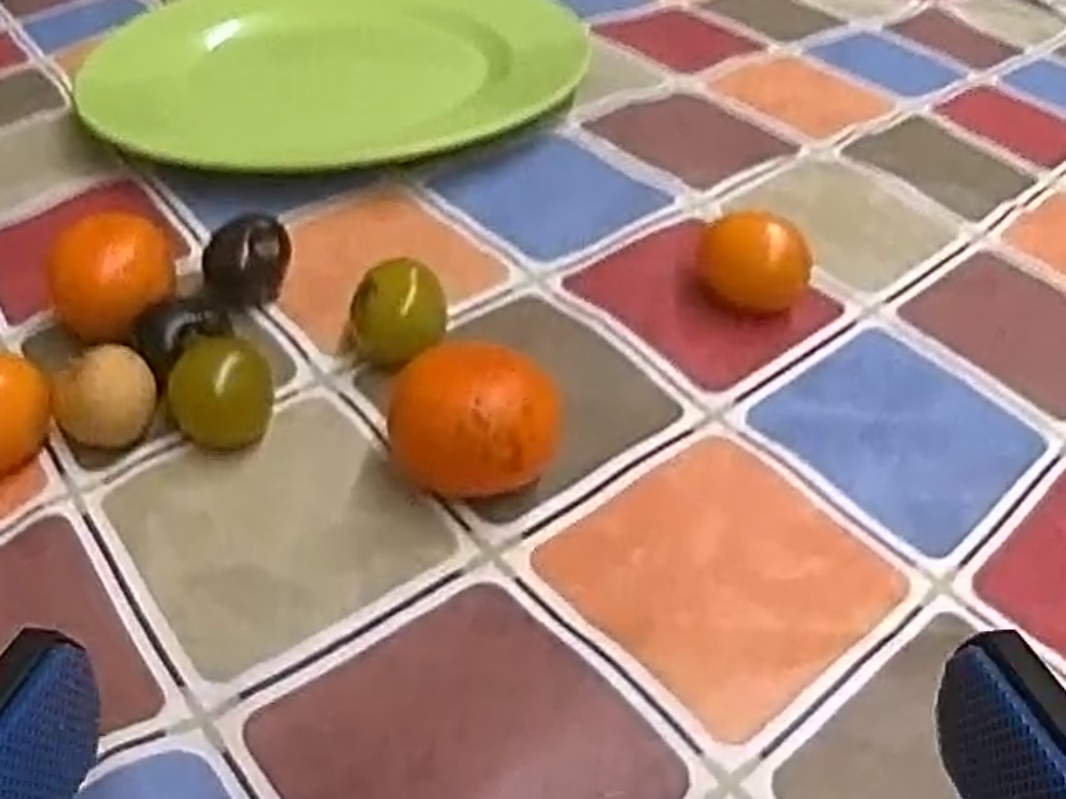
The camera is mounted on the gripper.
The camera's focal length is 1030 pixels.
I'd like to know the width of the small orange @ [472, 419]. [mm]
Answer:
approximately 39 millimeters
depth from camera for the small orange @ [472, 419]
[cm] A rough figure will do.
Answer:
approximately 23 centimeters
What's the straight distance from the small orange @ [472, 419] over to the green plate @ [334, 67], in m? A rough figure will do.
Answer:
approximately 0.26 meters
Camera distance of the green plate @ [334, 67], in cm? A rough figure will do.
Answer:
approximately 44 centimeters
